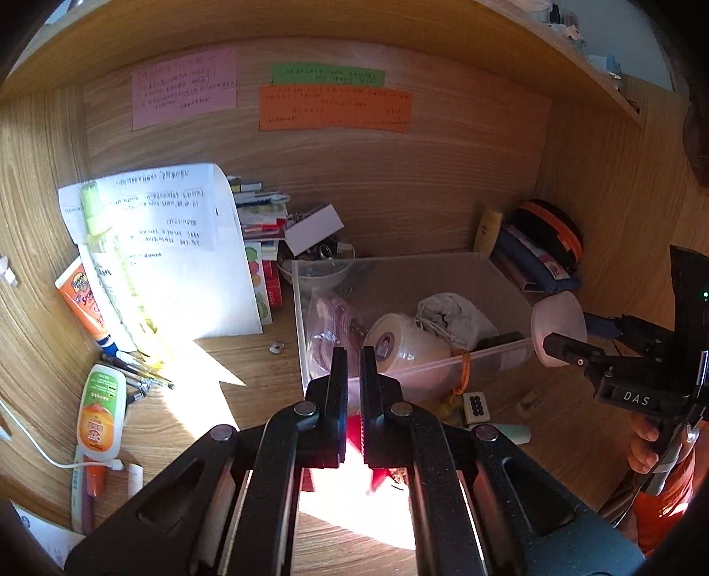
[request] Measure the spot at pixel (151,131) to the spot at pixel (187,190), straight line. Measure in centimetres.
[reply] About 20.4 cm
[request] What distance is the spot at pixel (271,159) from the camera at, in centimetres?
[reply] About 31.4 cm
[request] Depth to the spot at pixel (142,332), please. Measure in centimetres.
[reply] About 21.7 cm
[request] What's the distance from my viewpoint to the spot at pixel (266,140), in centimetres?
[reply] About 29.6 cm
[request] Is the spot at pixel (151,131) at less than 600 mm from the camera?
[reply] Yes
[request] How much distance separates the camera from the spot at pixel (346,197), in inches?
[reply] About 14.9 in
